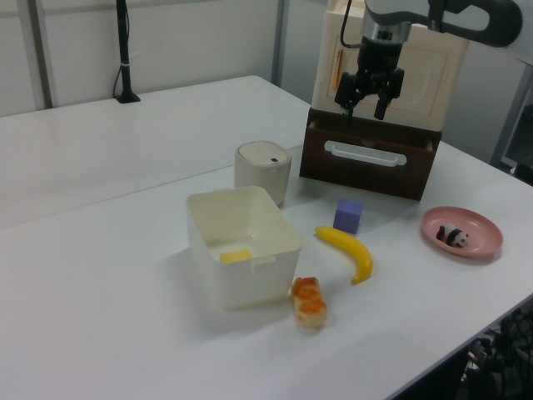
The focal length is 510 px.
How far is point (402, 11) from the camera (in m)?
0.738
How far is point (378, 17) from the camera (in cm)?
77.6
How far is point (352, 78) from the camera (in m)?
0.933
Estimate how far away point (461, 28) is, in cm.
68.0
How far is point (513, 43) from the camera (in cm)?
65.0
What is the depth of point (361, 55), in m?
0.942
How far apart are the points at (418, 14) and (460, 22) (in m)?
0.067
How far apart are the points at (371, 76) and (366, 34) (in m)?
0.081
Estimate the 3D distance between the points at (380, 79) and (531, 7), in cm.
36.4
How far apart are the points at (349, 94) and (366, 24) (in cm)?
12.6
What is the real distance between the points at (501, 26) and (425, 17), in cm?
11.0
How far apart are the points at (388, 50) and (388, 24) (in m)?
0.138
